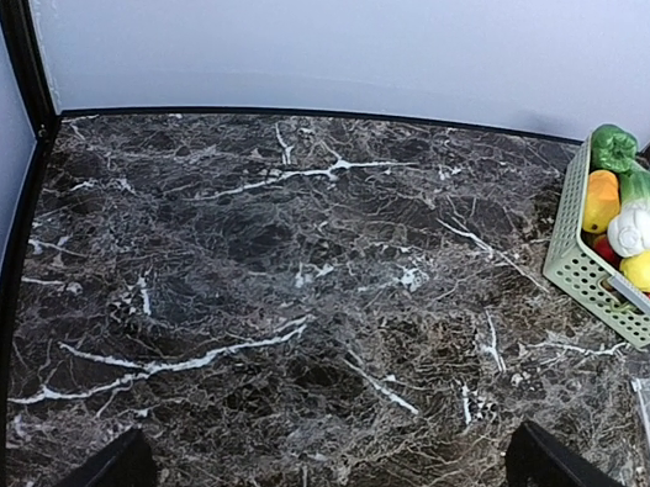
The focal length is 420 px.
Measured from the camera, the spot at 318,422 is 340 millimeters away.
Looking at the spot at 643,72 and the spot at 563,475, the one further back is the spot at 643,72.
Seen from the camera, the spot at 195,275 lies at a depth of 387 millimeters.
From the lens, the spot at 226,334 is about 364 millimeters away.
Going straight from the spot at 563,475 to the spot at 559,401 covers 409 millimeters.
